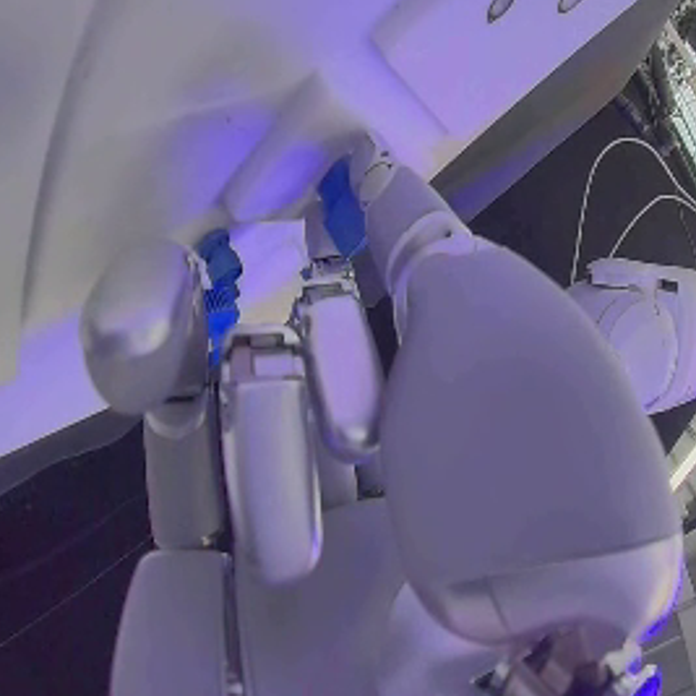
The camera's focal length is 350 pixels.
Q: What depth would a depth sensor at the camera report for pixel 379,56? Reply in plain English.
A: The estimated depth of pixel 379,56 from the camera is 9.5 cm.
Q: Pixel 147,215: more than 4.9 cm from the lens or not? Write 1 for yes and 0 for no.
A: 1
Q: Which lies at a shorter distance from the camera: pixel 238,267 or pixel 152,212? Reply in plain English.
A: Of pixel 238,267 and pixel 152,212, the one in front from the camera's view is pixel 152,212.
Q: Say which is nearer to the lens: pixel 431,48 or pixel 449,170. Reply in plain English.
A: Of pixel 431,48 and pixel 449,170, the shallower in depth is pixel 431,48.
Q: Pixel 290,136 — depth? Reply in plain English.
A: The distance from the camera to pixel 290,136 is 10.0 cm.
